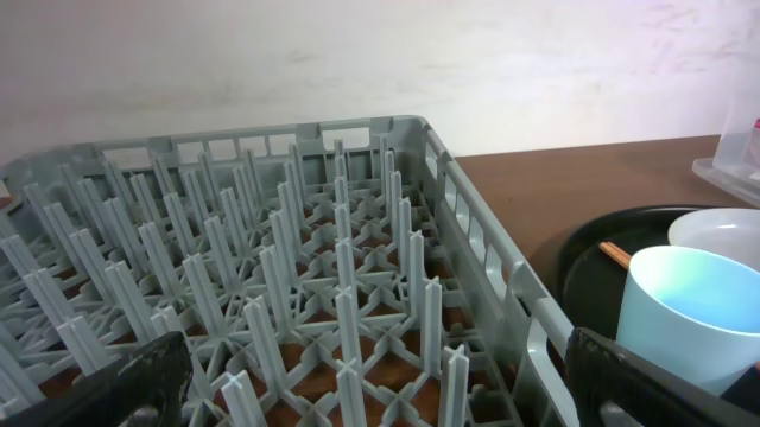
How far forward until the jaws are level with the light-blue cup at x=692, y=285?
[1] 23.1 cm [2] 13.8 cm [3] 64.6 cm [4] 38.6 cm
2
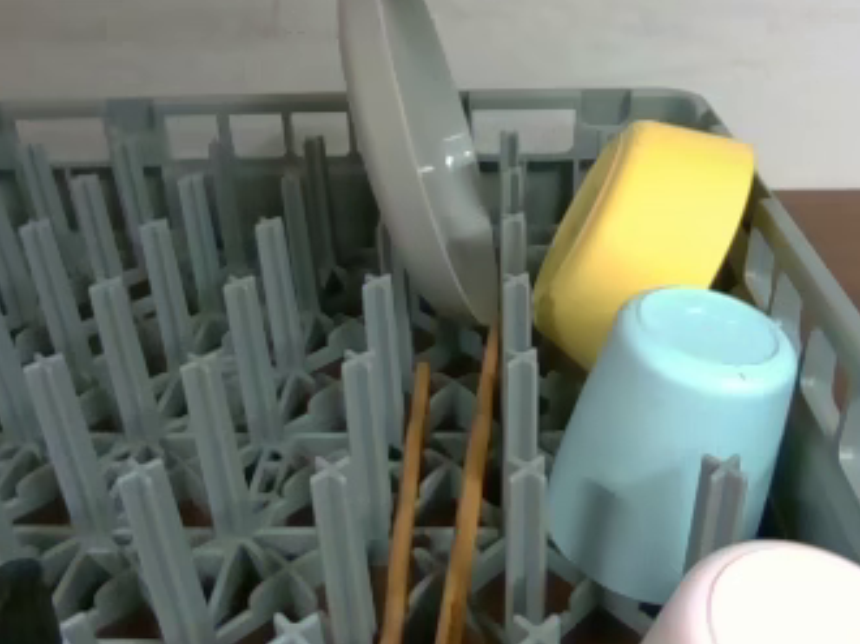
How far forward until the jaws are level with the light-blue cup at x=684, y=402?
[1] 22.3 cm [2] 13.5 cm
2
